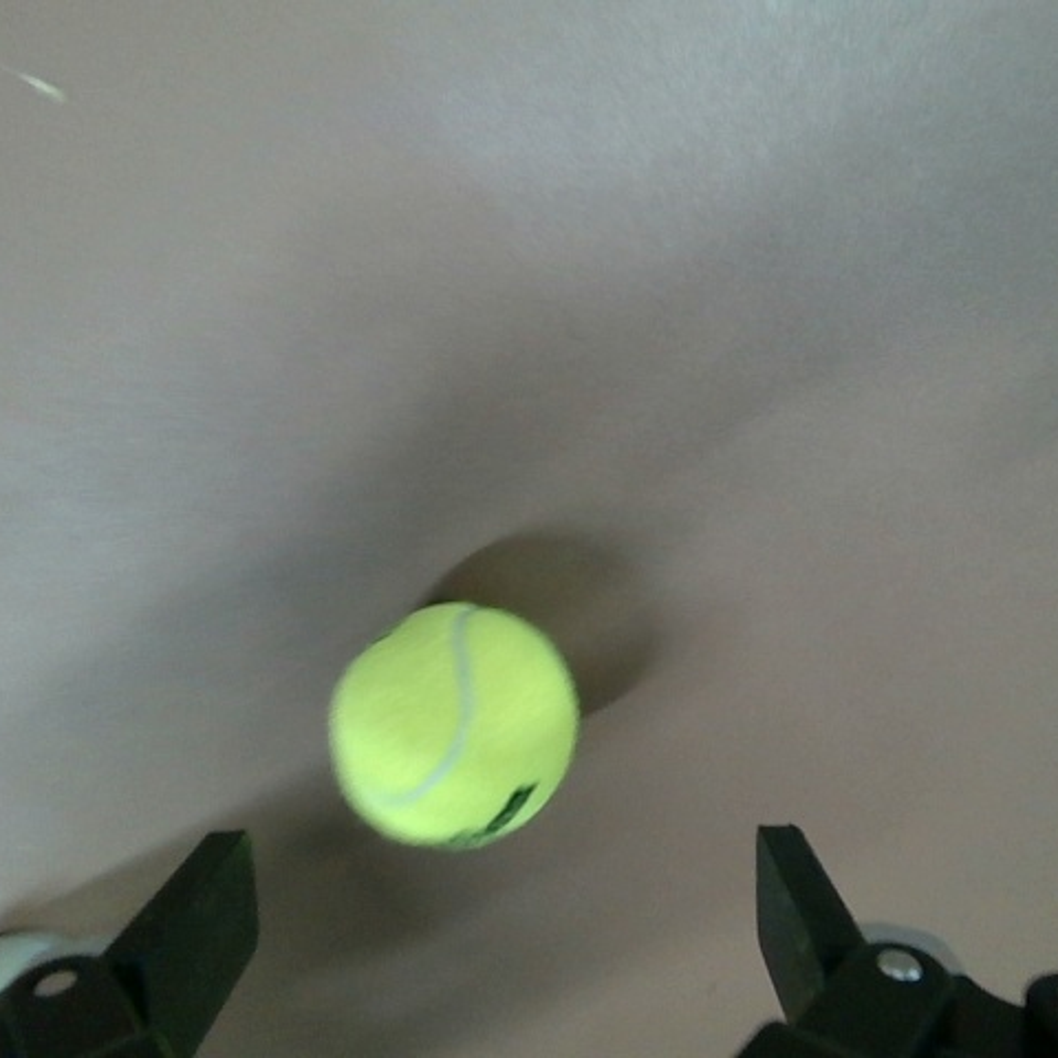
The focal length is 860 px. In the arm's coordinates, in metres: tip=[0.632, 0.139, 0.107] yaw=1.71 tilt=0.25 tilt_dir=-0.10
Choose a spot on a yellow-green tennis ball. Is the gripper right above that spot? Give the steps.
Yellow-green tennis ball: at (457, 706)
Spot straight below the gripper: (540, 633)
Error right in the image: about -0.019 m
Error up in the image: about -0.005 m
Image right, in the arm's axes = (cos(yaw), sin(yaw)) = (cos(1.71), sin(1.71)) = (-0.139, 0.990)
Image up, in the arm's axes = (-sin(yaw), cos(yaw)) = (-0.990, -0.139)
Move = error right * image right + error up * image up = -0.019 * (-0.139, 0.990) + (-0.005) * (-0.990, -0.139) = (0.008, -0.018) m
New position = tip + move = (0.632, 0.139) + (0.008, -0.018) = (0.640, 0.121) m
Distance to move = sqrt(0.008^2 + (-0.018)^2) = 0.01970 m
Lined up (within 0.02 m)? 0.01970 < 0.02, so yes
